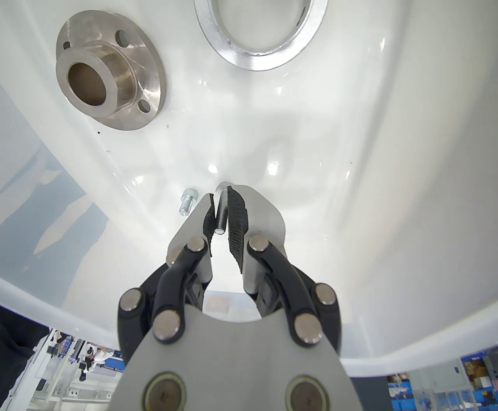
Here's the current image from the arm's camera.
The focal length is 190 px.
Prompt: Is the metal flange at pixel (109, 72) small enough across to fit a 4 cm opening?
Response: Nope

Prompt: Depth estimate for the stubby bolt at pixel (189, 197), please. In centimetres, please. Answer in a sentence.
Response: The stubby bolt at pixel (189, 197) sits 15 cm from the camera.

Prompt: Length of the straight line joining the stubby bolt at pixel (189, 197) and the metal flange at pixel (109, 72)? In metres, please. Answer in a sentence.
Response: The 3D distance between the stubby bolt at pixel (189, 197) and the metal flange at pixel (109, 72) comes to 0.09 m.

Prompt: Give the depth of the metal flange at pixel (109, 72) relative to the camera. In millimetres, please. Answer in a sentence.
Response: The metal flange at pixel (109, 72) appears at a camera distance of 75 mm.

